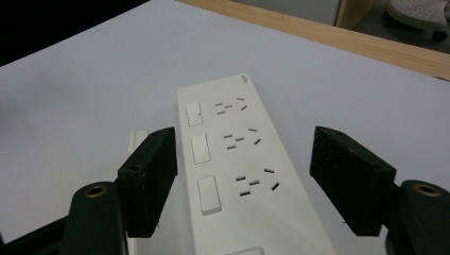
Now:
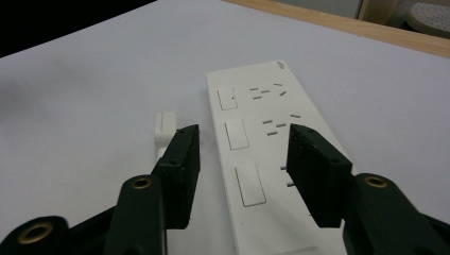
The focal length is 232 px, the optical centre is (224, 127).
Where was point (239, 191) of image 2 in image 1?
[199, 202]
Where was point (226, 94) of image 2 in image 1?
[194, 110]
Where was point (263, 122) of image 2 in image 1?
[224, 137]
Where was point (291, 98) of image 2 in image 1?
[250, 112]
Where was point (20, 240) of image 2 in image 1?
on the gripper
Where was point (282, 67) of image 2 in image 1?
[246, 81]
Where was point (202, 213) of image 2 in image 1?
[172, 220]
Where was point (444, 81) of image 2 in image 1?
[389, 88]
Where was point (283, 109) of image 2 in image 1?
[243, 124]
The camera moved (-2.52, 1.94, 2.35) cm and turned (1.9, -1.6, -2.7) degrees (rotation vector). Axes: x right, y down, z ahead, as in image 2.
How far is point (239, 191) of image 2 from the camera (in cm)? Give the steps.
In image 1: (199, 202)
Lens distortion: small
Corrected for the turn = (199, 202) rotated by (-1.9, 1.6, 2.7) degrees = (202, 209)
Disparity in x = 202 - 239 = -37 px
Pixels from centre = 202 - 224 = -22 px
Depth = (focal length * move right - pixels from centre * move ahead) / disparity = (232 * (-2.52) - (-22) * 2.35) / (-37) = (-584.64 - (-51.7)) / (-37) = -532.94 / (-37) = 14.4 cm
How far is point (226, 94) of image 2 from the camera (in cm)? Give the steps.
In image 1: (194, 110)
Lens distortion: small
Corrected for the turn = (194, 110) rotated by (-1.9, 1.6, 2.7) degrees = (201, 117)
Disparity in x = 201 - 226 = -25 px
Pixels from centre = 201 - 224 = -23 px
Depth = (focal length * move right - pixels from centre * move ahead) / disparity = (232 * (-2.52) - (-23) * 2.35) / (-25) = (-584.64 - (-54.05)) / (-25) = -530.59 / (-25) = 21.2 cm
